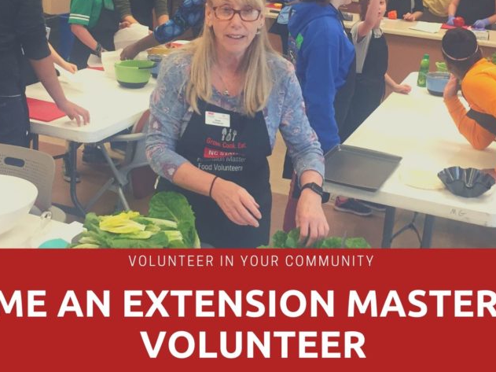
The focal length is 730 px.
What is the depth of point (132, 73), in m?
3.56
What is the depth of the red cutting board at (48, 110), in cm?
306.6
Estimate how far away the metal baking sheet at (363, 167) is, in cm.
261.1
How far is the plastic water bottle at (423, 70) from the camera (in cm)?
414.1
